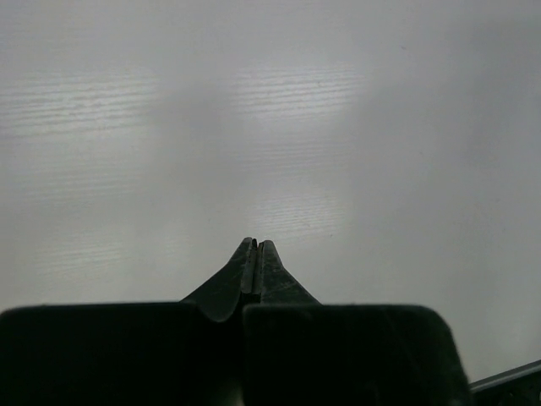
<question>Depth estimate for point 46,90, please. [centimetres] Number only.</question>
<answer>24.0</answer>
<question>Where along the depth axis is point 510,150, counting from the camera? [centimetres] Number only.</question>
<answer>38.6</answer>
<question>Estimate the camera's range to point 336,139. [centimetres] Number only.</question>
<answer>31.9</answer>
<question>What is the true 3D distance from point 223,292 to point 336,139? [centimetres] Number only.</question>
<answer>25.9</answer>
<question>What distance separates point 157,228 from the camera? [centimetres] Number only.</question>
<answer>29.0</answer>
